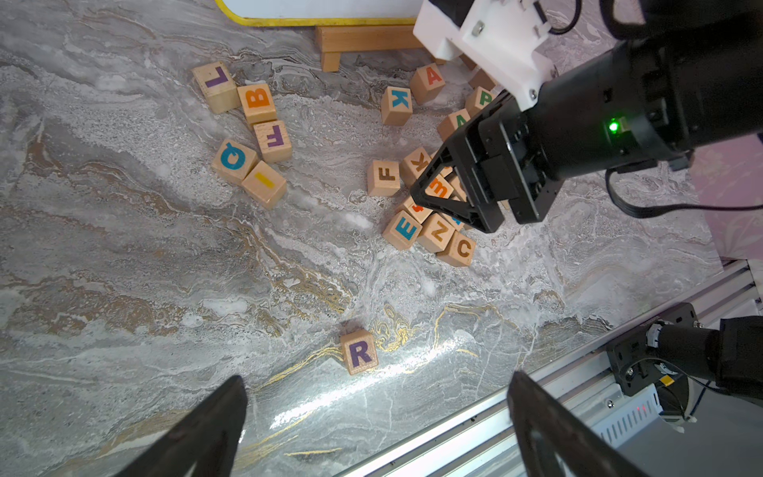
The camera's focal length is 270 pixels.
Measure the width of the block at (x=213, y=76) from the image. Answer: about 3.0 cm
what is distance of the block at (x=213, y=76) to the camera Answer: about 25.6 cm
